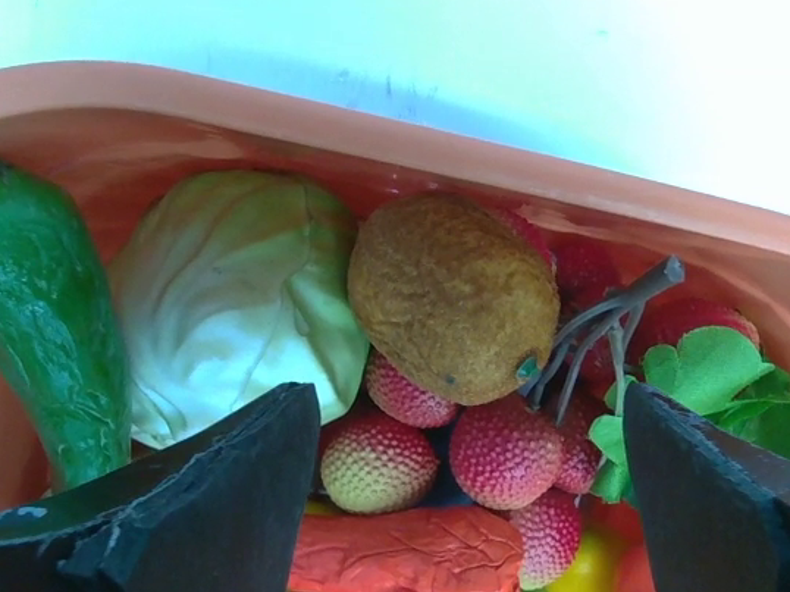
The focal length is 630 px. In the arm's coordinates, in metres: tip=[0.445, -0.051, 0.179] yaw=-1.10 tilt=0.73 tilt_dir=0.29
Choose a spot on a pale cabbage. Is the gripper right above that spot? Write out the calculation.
Pale cabbage: at (234, 306)
Going straight down, the gripper lands at: (457, 380)
Gap right in the picture ~ -0.059 m
Gap up in the picture ~ 0.018 m
Picture right, in the arm's axes = (cos(yaw), sin(yaw)) = (cos(-1.10), sin(-1.10)) = (0.454, -0.891)
Picture up, in the arm's axes = (-sin(yaw), cos(yaw)) = (0.891, 0.454)
Move = gap right * picture right + gap up * picture up = -0.059 * (0.454, -0.891) + 0.018 * (0.891, 0.454) = (-0.011, 0.061) m
New position = tip + move = (0.445, -0.051) + (-0.011, 0.061) = (0.434, 0.010) m
Distance to move = sqrt((-0.011)**2 + 0.061**2) = 0.062 m
Lined up (within 0.02 m)? 0.062 >= 0.02, so no
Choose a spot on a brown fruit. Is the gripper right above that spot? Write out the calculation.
Brown fruit: at (454, 298)
Going straight down, the gripper lands at: (457, 380)
Gap right in the picture ~ -0.001 m
Gap up in the picture ~ 0.022 m
Picture right, in the arm's axes = (cos(yaw), sin(yaw)) = (cos(-1.10), sin(-1.10)) = (0.454, -0.891)
Picture up, in the arm's axes = (-sin(yaw), cos(yaw)) = (0.891, 0.454)
Move = gap right * picture right + gap up * picture up = -0.001 * (0.454, -0.891) + 0.022 * (0.891, 0.454) = (0.019, 0.011) m
New position = tip + move = (0.445, -0.051) + (0.019, 0.011) = (0.464, -0.040) m
Distance to move = sqrt(0.019**2 + 0.011**2) = 0.022 m
Lined up (within 0.02 m)? 0.022 >= 0.02, so no
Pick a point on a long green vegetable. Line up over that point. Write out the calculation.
Long green vegetable: at (35, 313)
Going straight down, the gripper lands at: (457, 380)
Gap right in the picture ~ -0.091 m
Gap up in the picture ~ 0.023 m
Picture right, in the arm's axes = (cos(yaw), sin(yaw)) = (cos(-1.10), sin(-1.10)) = (0.454, -0.891)
Picture up, in the arm's axes = (-sin(yaw), cos(yaw)) = (0.891, 0.454)
Move = gap right * picture right + gap up * picture up = -0.091 * (0.454, -0.891) + 0.023 * (0.891, 0.454) = (-0.021, 0.092) m
New position = tip + move = (0.445, -0.051) + (-0.021, 0.092) = (0.424, 0.041) m
Distance to move = sqrt((-0.021)**2 + 0.092**2) = 0.094 m
Lined up already (within 0.02 m)? 0.094 >= 0.02, so no
